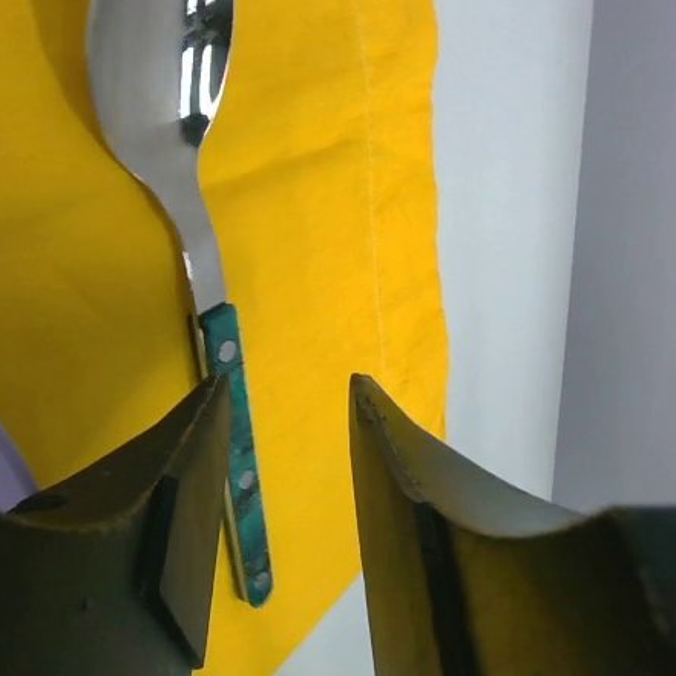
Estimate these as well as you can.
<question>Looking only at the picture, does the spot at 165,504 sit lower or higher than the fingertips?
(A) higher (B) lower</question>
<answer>(B)</answer>
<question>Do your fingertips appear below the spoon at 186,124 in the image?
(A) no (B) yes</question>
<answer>(B)</answer>
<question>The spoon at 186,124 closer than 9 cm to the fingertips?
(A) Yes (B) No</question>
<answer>(A)</answer>
